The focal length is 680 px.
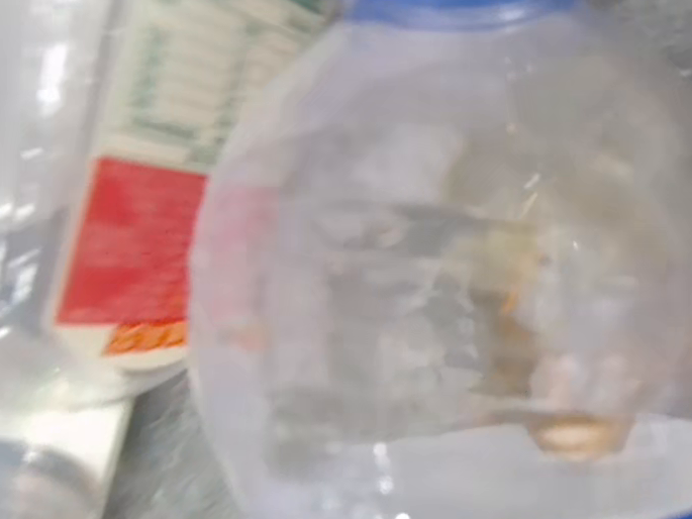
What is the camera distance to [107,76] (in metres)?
0.117

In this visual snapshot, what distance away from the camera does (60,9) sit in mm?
120

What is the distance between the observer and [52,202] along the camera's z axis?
4.95 inches

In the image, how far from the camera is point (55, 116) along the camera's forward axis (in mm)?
122

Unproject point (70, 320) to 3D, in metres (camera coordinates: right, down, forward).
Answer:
(-0.044, 0.011, 0.133)

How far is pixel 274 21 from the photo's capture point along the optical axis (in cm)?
12.0

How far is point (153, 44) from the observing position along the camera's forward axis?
115 millimetres

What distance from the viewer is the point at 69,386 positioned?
0.144m

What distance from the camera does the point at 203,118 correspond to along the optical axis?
0.401 ft

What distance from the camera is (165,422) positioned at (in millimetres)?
193
